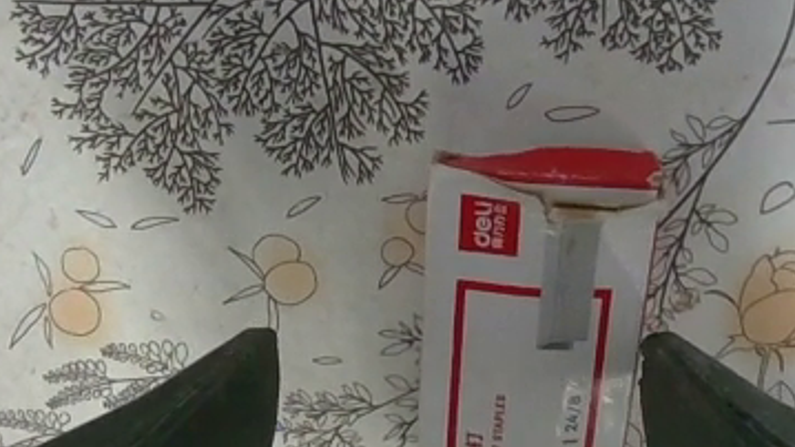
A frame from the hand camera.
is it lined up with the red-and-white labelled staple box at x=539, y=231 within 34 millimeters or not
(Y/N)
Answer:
Y
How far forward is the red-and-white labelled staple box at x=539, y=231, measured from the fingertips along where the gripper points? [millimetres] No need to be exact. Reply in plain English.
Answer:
Something like 20 millimeters.
